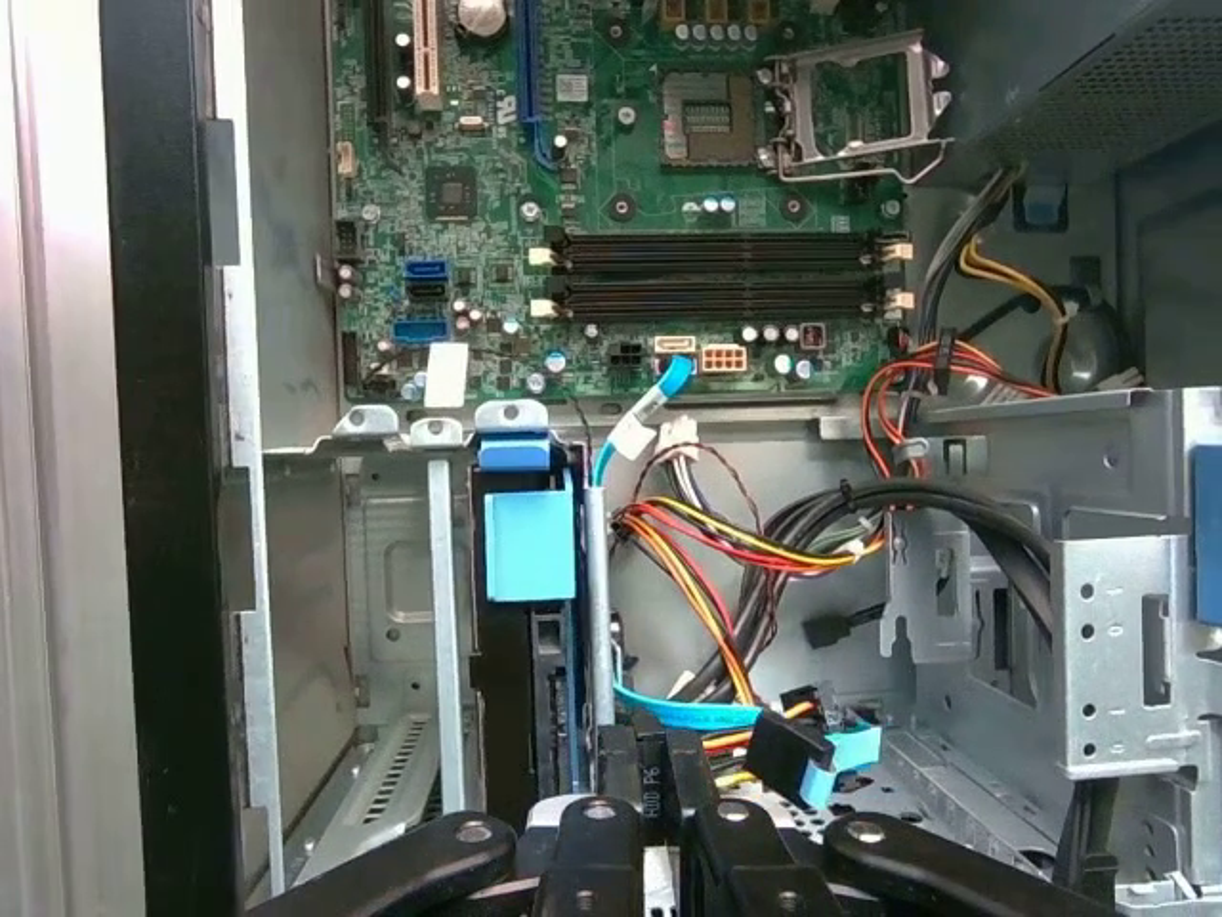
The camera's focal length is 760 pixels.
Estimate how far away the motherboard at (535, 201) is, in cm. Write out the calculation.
Actual span ≈ 24.2 cm
Edges: (335, 201), (904, 201)
Span in the image = 904 - 335 = 569 px
Distance = focal length × actual span / span in the image = 760 × 24.2 / 569 = 32.3 cm
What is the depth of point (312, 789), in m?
0.241
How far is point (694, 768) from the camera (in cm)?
13.2
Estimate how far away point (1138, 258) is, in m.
0.334
